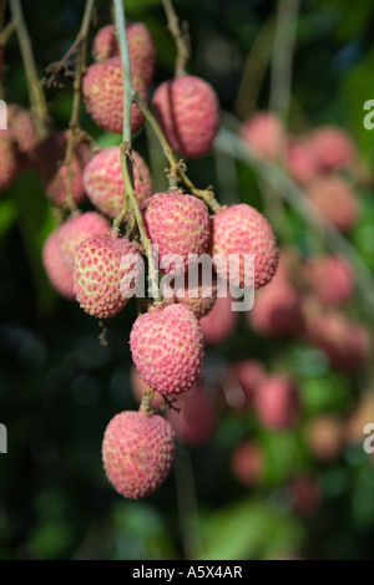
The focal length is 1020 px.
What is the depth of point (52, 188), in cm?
47.1
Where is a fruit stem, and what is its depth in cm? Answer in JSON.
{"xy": [175, 163], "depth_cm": 40.3}
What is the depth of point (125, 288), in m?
0.38
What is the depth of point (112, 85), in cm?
43.8
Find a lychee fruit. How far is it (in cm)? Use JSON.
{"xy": [137, 452], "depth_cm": 40.3}
